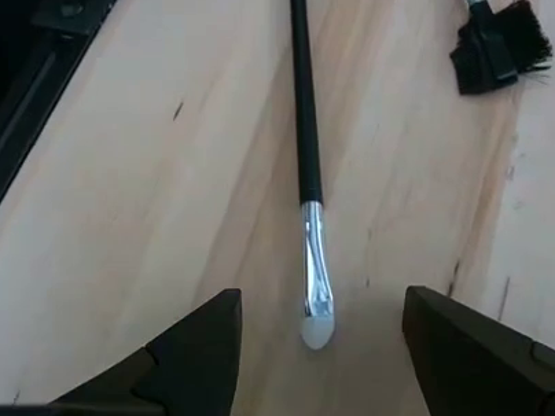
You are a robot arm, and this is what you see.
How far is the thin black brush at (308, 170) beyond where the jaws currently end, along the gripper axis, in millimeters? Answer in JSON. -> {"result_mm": 20}
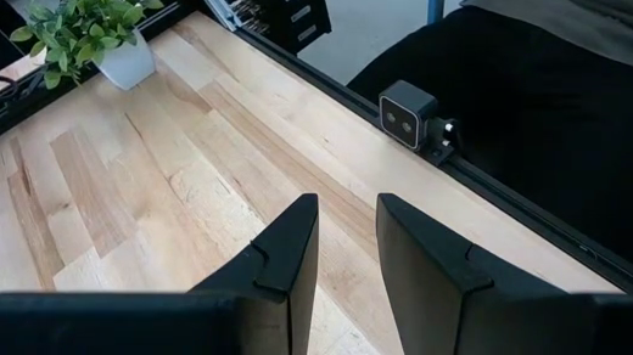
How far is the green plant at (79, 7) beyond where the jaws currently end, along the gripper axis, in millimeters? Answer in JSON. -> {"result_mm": 353}
